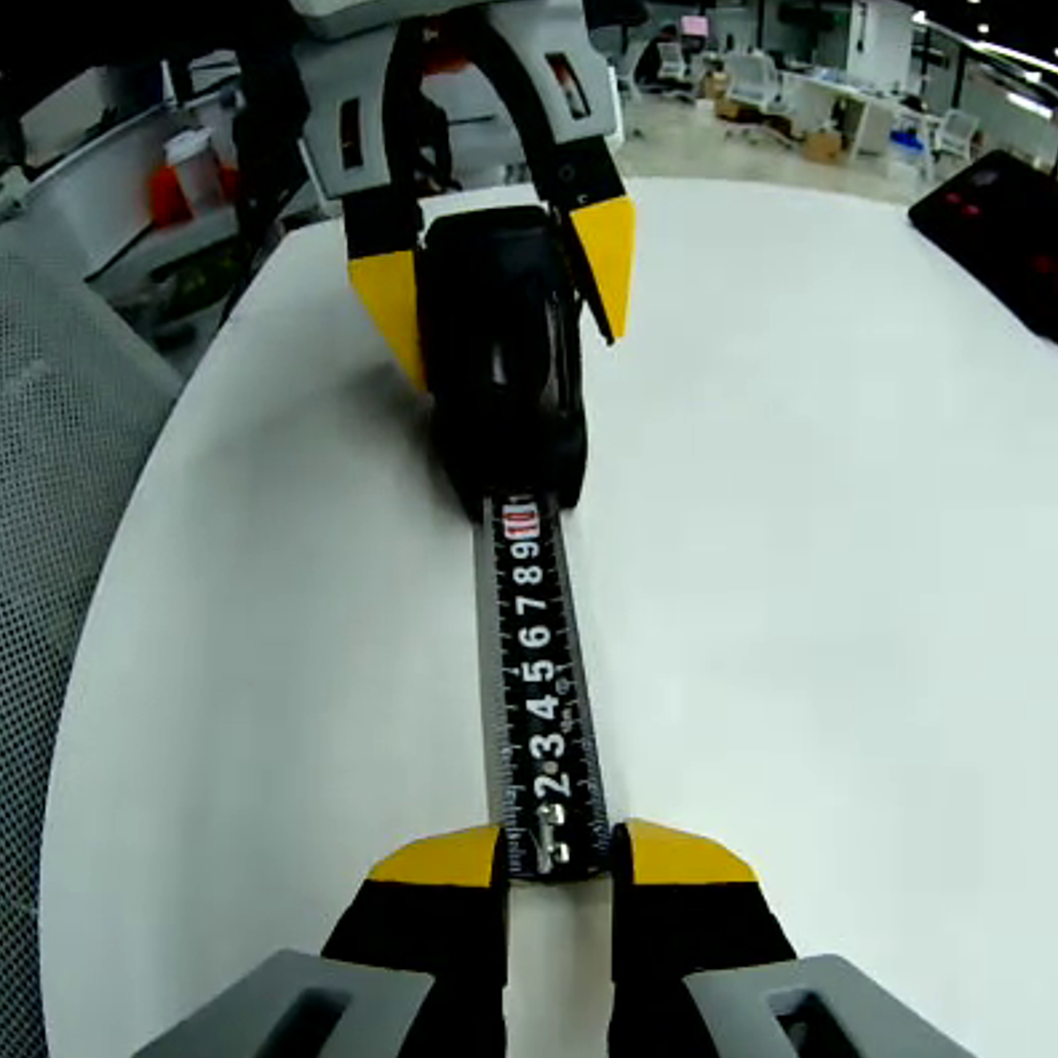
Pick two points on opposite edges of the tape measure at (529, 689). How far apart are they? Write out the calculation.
Real size ~ 2.5 cm
Opposite edges: (485, 697), (583, 681)
Size in the image = sqrt((583 - 485)**2 + (697 - 681)**2) = 99 px
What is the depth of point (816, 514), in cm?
18.1
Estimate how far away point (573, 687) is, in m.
0.139
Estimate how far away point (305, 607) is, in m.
0.164
